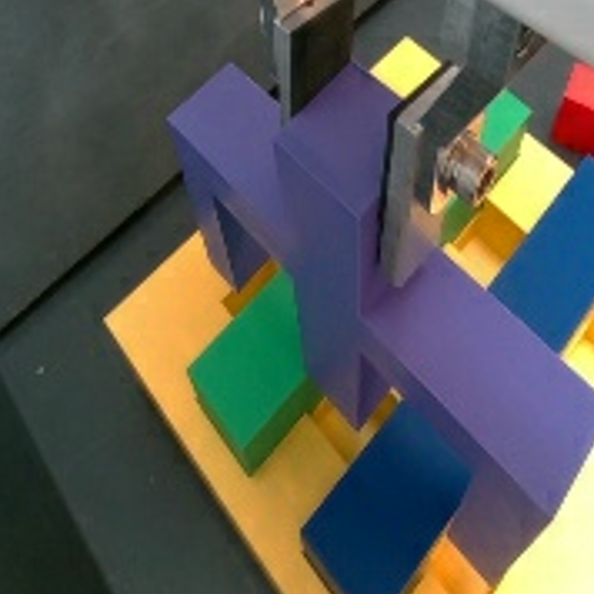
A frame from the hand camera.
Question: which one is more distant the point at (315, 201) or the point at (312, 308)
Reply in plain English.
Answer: The point at (312, 308) lies farther out.

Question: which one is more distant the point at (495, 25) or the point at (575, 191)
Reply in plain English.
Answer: The point at (575, 191) lies farther out.

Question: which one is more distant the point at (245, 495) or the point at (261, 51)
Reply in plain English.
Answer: The point at (261, 51) lies farther out.

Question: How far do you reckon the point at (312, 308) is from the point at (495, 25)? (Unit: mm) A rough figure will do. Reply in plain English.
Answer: Just about 98 mm.

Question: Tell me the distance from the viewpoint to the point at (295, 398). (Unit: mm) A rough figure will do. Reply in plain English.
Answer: About 222 mm.

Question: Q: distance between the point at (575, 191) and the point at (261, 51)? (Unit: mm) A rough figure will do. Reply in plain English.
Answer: Roughly 234 mm in a straight line.

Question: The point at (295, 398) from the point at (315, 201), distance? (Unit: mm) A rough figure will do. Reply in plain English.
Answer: They're about 100 mm apart.

